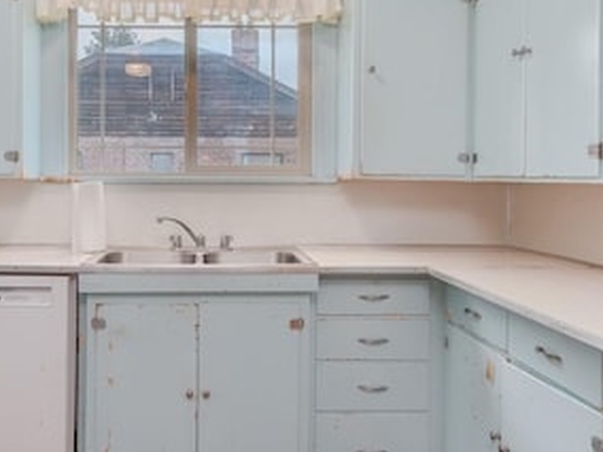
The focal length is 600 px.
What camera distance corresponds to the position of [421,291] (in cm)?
250

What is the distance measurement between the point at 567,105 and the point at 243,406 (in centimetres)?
157

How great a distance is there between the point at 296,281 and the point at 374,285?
326 millimetres

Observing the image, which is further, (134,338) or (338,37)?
(338,37)

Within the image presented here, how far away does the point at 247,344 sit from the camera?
235cm

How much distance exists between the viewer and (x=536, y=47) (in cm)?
225

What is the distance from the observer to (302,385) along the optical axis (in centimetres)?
240

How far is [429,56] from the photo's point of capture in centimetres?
270

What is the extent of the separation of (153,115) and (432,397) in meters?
1.79

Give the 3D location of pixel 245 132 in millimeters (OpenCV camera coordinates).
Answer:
(-300, -478, 2983)

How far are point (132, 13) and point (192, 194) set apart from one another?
0.91 m

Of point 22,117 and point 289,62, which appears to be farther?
point 289,62

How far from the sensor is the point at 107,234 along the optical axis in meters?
2.84

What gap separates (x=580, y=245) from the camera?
2661 mm

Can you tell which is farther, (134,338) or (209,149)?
(209,149)

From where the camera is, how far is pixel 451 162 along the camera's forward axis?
9.05 ft

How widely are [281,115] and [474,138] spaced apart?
2.99 ft

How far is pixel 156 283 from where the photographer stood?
2.27 m

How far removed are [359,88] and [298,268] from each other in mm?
877

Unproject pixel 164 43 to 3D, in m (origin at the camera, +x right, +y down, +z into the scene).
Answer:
(-0.70, -0.92, 2.88)

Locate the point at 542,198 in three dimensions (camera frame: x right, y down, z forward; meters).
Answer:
(1.06, -0.14, 2.91)
